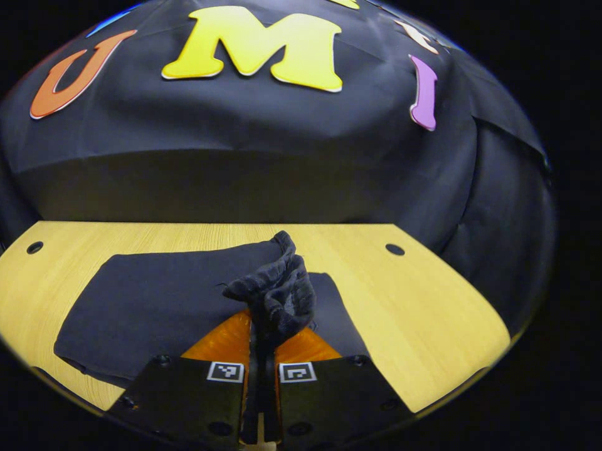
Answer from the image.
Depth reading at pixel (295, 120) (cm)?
29.9
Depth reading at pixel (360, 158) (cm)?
37.9
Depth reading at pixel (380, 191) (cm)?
44.7
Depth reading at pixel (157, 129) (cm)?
23.3
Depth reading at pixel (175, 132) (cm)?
24.8
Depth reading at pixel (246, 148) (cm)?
30.1
